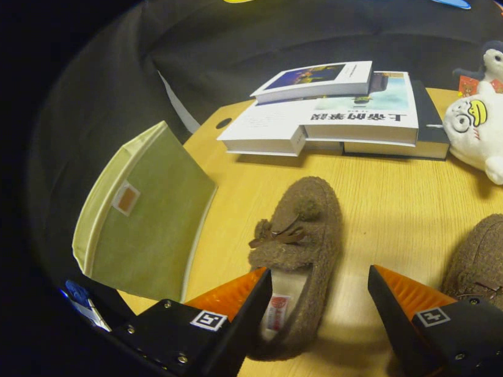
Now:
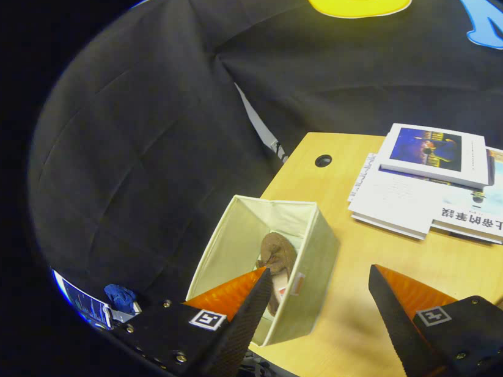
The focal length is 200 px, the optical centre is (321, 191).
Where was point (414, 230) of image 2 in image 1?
[276, 142]
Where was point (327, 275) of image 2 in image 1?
[193, 217]
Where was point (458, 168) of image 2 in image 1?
[331, 79]
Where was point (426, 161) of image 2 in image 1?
[298, 82]
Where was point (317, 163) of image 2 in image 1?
[218, 126]
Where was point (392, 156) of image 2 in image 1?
[266, 88]
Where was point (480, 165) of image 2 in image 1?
[359, 73]
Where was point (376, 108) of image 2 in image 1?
[273, 67]
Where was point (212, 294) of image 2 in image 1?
on the gripper
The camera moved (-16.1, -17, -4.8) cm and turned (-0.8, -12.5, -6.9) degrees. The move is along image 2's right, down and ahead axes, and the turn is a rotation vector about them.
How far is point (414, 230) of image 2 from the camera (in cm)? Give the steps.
In image 1: (276, 142)
Lens distortion: too large to triangulate
Depth: about 33.1 cm
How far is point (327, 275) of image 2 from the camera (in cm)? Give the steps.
In image 1: (193, 217)
Lens distortion: too large to triangulate
Depth: about 36.8 cm
